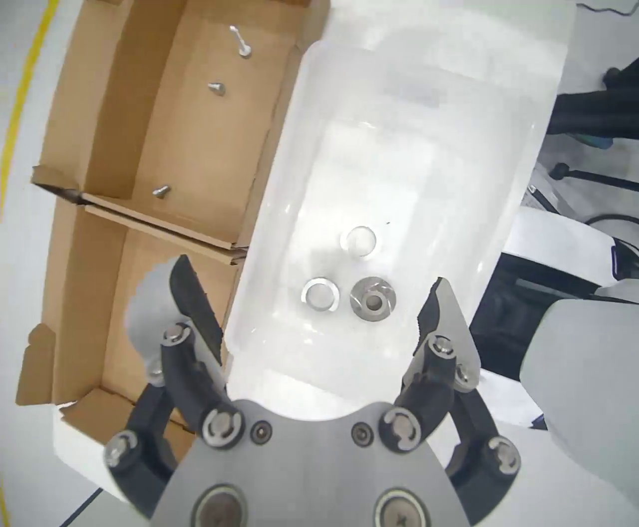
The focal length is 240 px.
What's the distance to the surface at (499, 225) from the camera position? Roughly 7.6 in
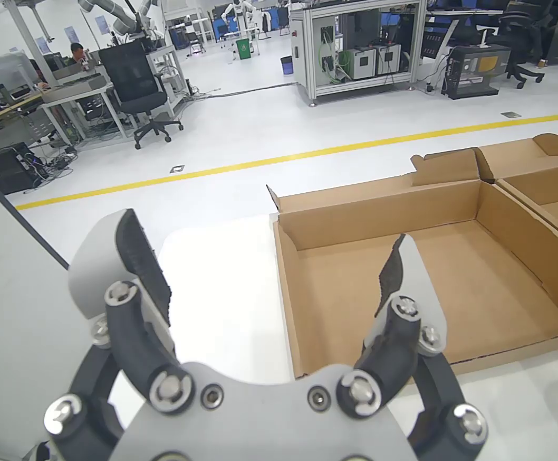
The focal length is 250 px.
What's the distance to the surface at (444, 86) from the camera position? Roughly 101.1 in
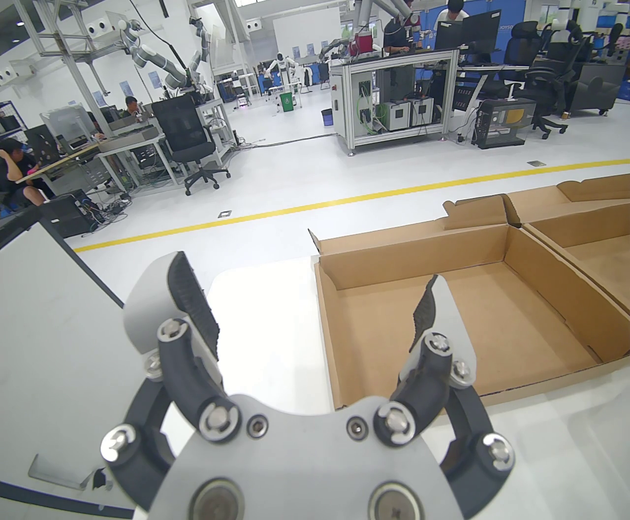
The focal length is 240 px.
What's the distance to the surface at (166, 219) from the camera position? Roughly 95.8 in
